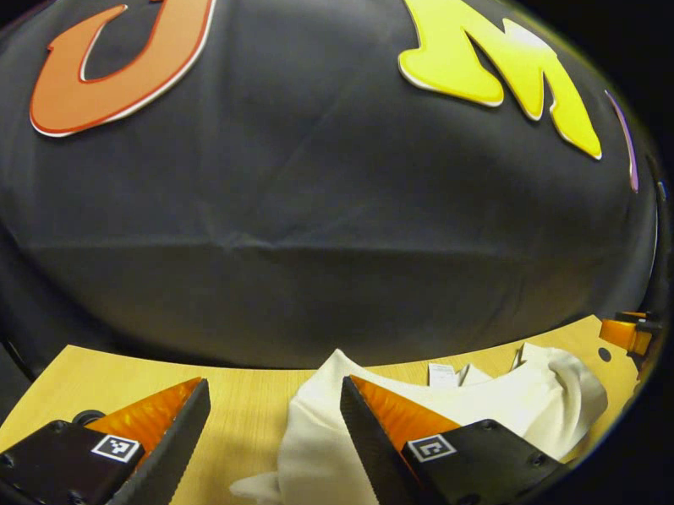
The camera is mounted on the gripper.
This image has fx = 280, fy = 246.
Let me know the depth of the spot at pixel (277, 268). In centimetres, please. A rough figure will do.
24
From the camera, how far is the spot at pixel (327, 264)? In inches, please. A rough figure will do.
10
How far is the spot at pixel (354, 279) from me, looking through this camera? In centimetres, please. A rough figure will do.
25
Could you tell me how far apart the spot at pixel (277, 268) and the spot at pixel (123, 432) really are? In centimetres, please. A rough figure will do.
20
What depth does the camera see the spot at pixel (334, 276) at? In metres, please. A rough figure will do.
0.25
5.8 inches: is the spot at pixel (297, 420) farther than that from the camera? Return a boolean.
true
